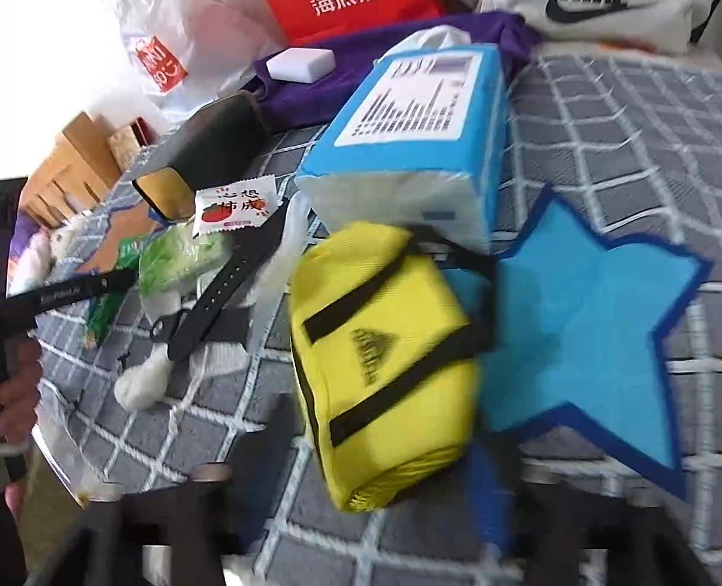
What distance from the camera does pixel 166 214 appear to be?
12.44 inches

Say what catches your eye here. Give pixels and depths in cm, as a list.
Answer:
- black watch strap (225, 285): 21.7 cm

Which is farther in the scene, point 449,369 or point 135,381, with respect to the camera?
point 135,381

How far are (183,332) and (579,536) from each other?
0.214 meters

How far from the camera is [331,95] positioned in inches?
11.46

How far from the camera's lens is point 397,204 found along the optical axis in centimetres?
16.7

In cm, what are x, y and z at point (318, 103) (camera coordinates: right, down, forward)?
(-3.9, -17.2, 30.2)

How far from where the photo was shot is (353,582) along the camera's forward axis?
0.105m

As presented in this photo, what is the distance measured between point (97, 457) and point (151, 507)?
0.191 m

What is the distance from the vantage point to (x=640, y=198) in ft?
0.493

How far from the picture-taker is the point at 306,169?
17.4 cm

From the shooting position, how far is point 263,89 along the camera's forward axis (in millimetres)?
415

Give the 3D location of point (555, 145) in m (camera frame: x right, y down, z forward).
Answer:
(0.127, -0.099, 0.205)

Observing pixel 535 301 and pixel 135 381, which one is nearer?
pixel 535 301

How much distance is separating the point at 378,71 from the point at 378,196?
0.396 feet

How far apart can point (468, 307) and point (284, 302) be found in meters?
0.098

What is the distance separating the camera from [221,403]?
0.178 metres

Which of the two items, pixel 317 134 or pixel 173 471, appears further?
pixel 317 134
